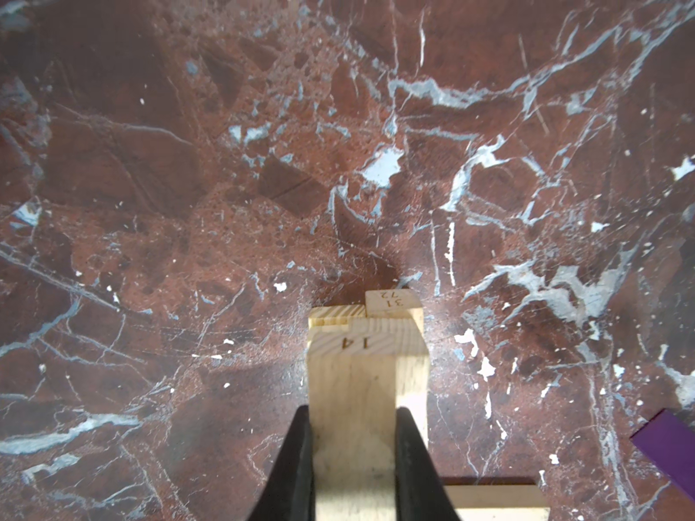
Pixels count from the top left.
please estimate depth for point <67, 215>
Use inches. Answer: In this image, the depth of point <67, 215> is roughly 6.0 in.
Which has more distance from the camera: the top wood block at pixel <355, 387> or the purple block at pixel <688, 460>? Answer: Of the purple block at pixel <688, 460> and the top wood block at pixel <355, 387>, the one sitting further away is the purple block.
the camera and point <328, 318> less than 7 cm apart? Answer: No
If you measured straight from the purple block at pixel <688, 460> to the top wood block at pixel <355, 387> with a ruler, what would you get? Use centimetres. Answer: The distance of the purple block at pixel <688, 460> from the top wood block at pixel <355, 387> is about 23.4 cm.
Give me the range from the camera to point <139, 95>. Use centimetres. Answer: The range from the camera to point <139, 95> is 13.8 cm.
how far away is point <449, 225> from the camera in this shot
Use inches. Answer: Measured from the camera, point <449, 225> is 5.9 in away.
